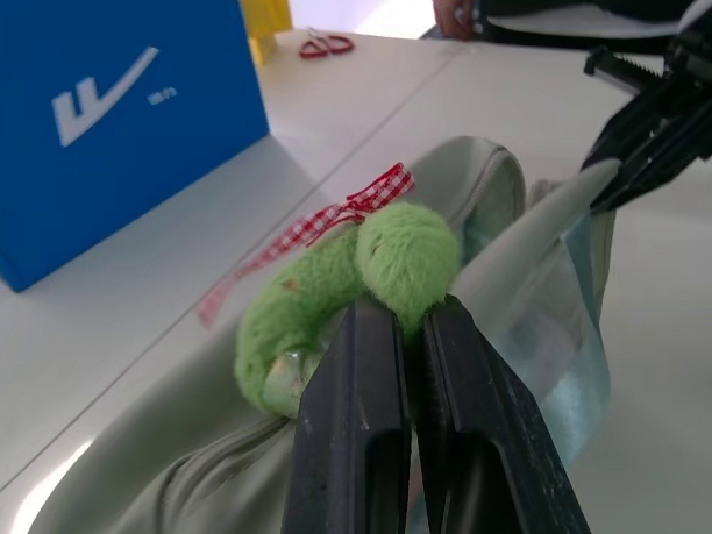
1. Estimate the real-world distance between the keychain at (386, 268) and the point at (248, 386). In millimeters, please.
50 millimeters.
2. i need the depth for the keychain at (386, 268)
In millimeters, please.
85 millimeters.
3. What's the z-distance of the point at (314, 411) from the camera (millimeters)?
64 millimeters.
